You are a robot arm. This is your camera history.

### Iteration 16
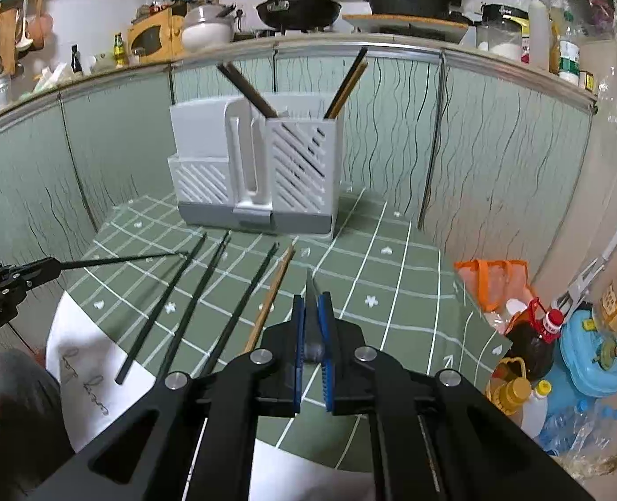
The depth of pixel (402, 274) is 31.7 centimeters.
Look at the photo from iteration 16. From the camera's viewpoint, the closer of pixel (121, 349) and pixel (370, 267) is pixel (121, 349).

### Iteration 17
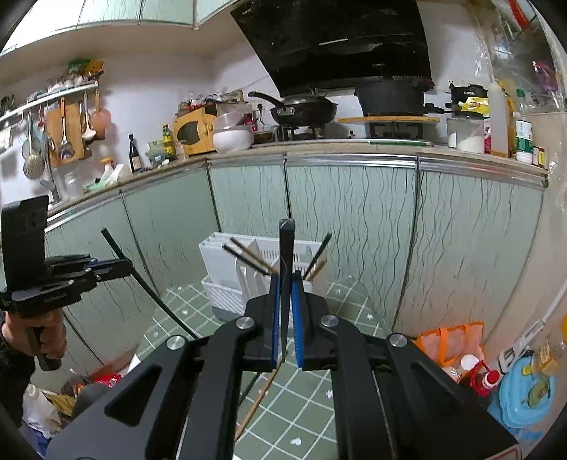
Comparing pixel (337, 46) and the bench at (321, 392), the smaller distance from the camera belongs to the bench at (321, 392).
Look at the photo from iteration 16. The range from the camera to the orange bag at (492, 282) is 57.6 centimeters.
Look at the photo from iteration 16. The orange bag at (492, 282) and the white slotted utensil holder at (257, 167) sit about 61.4 centimeters from each other.
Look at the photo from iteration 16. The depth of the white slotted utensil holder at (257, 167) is 32.9 centimeters.
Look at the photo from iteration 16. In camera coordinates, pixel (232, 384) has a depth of 6.8 centimeters.
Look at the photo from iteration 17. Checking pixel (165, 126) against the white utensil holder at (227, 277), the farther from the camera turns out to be pixel (165, 126).
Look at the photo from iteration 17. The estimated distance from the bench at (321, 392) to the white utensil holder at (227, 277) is 27.6 centimeters.
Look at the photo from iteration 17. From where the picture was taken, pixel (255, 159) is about 82.9 centimeters away.
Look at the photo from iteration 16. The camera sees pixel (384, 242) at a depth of 37.2 centimeters.
